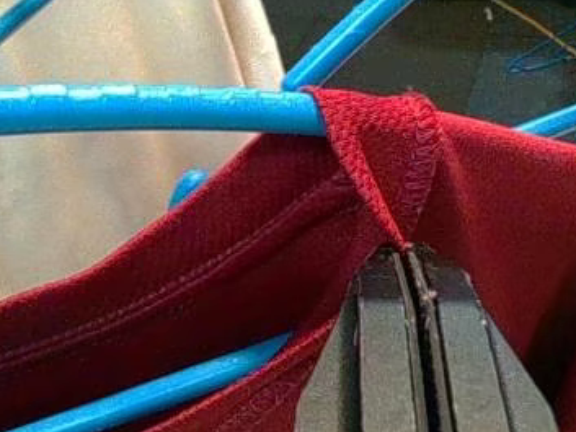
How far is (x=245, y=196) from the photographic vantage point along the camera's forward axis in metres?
0.10

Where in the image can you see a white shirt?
(31, 141)

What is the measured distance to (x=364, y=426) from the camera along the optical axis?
2.76 inches

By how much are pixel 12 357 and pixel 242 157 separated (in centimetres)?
5.5

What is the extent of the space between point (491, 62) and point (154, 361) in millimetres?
1391

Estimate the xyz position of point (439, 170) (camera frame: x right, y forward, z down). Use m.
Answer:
(0.024, 0.103, -0.007)

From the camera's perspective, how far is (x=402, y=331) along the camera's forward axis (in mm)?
81

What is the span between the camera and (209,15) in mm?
406

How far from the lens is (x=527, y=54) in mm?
1380

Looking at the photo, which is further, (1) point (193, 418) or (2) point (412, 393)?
(1) point (193, 418)

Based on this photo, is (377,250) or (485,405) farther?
(377,250)

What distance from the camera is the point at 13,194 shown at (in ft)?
1.26

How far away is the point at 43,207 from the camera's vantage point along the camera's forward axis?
15.68 inches

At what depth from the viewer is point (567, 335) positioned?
0.443 feet

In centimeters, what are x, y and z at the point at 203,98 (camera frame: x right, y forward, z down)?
(-1.1, 8.9, -1.6)

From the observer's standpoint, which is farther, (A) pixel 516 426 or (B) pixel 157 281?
(B) pixel 157 281

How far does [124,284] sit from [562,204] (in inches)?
3.08

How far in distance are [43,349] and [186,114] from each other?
5.4 centimetres
